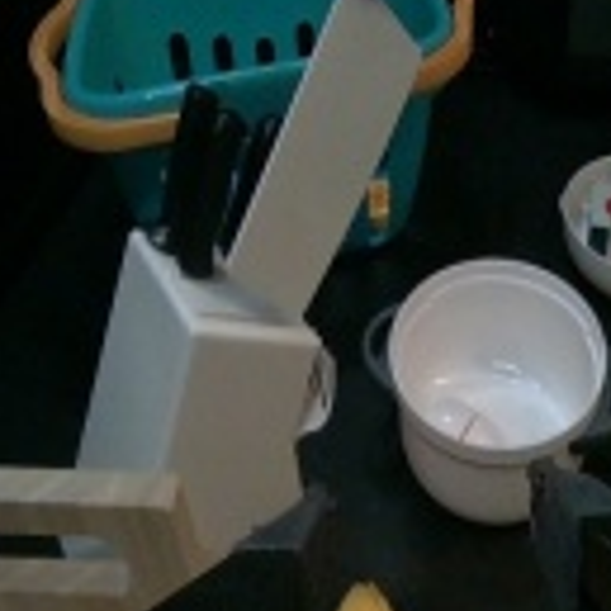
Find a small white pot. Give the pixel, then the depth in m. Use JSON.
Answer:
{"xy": [490, 386], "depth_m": 0.414}

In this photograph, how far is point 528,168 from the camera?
0.558 m

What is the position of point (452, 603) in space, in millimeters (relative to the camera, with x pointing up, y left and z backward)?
(-109, -71, -350)

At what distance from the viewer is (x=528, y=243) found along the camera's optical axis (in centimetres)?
50.5

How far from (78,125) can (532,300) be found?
0.854 ft

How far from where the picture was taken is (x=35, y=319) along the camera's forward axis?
1.731ft

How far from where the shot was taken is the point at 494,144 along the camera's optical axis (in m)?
0.584

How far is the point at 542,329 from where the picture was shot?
405 millimetres

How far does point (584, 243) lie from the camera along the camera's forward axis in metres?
0.457

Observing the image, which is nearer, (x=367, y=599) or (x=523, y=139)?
(x=367, y=599)

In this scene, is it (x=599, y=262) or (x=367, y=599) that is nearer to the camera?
(x=367, y=599)

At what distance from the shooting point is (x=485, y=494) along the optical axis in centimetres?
35.5

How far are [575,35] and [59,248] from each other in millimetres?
412

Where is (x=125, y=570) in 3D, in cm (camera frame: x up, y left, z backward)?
(-7.5, 6.7, -28.5)

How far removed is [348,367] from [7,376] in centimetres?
21.5

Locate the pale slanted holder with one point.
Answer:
[201,376]

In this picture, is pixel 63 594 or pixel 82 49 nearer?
pixel 63 594

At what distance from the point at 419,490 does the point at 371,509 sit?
0.027 m

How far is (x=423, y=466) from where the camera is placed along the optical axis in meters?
0.373
